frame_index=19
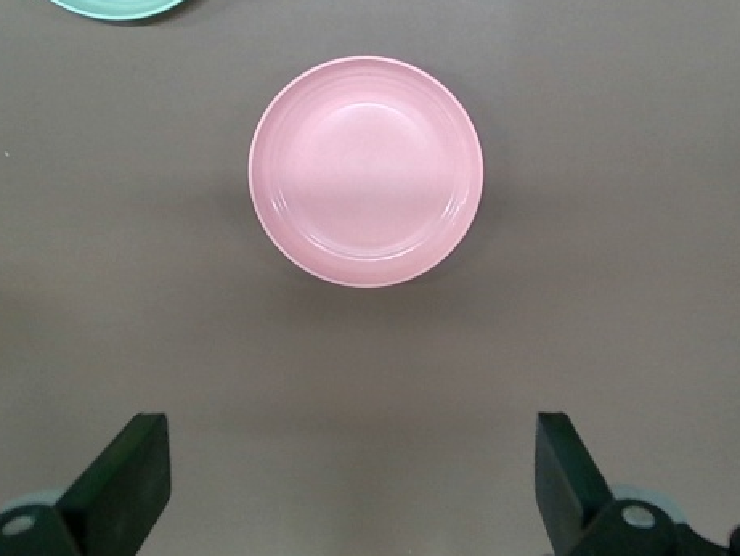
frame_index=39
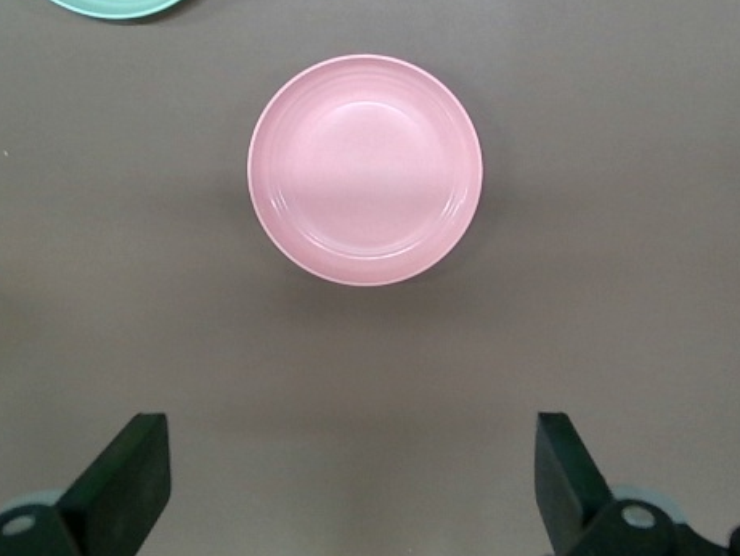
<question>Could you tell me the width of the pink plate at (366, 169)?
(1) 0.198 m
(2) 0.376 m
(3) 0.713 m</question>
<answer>1</answer>
